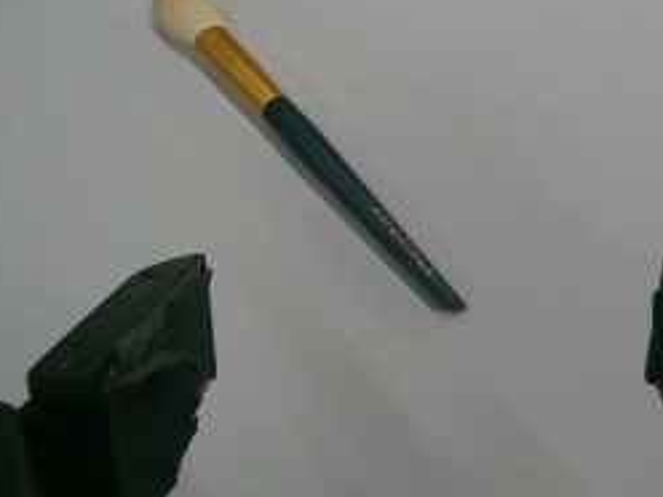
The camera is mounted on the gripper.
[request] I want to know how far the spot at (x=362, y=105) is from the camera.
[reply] ~9.2in
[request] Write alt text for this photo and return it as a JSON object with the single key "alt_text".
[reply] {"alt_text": "A brush with pale bristles, a gold ferrule and a dark teal handle lies diagonally on a plain whitish surface, with black gripper fingers at the edges of the view."}
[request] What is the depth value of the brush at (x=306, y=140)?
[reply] ~8.4in
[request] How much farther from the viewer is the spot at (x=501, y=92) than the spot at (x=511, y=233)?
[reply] ~1.2in
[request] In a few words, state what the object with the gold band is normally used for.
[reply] Applying makeup
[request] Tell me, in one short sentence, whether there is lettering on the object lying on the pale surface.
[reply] Yes, there is lettering near the end of its handle.
